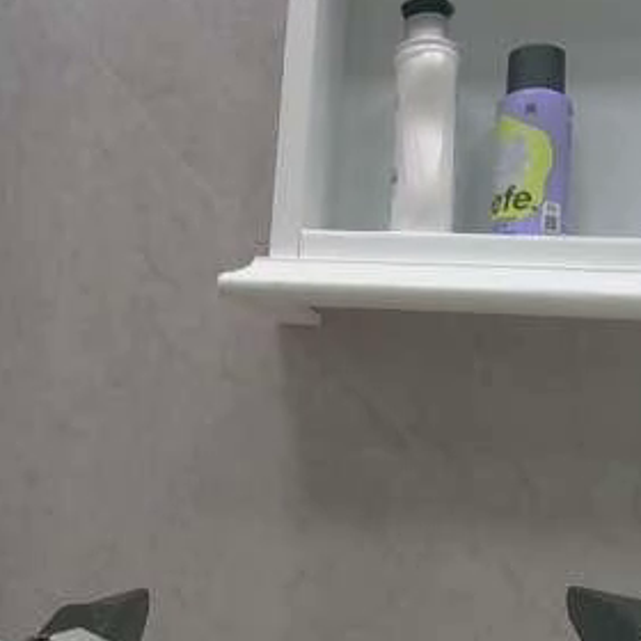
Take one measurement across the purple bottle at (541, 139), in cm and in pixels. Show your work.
Real size ≈ 4.1 cm
Opposite edges: (496, 137), (570, 141)
Size in pixels = sqrt((570 - 496)^2 + (141 - 137)^2) = 74 px
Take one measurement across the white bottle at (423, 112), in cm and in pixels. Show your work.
Real size ≈ 3.3 cm
Opposite edges: (397, 112), (455, 114)
Size in pixels = sqrt((455 - 397)^2 + (114 - 112)^2) = 58 px
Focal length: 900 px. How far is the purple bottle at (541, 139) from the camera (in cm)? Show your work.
Distance = focal length * real size / size in pixels = 900 * 4.1 / 74 = 49.9 cm
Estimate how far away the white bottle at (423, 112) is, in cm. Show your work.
Distance = focal length * real size / size in pixels = 900 * 3.3 / 58 = 51.2 cm
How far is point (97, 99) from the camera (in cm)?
64.6
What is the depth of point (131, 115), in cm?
63.9
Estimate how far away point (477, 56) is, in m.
0.58
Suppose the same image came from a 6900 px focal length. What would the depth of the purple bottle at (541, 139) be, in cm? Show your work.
Distance = focal length * real size / size in pixels = 6900 * 4.1 / 74 = 382.3 cm
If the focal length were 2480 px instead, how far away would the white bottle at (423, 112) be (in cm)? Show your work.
Distance = focal length * real size / size in pixels = 2480 * 3.3 / 58 = 141.1 cm
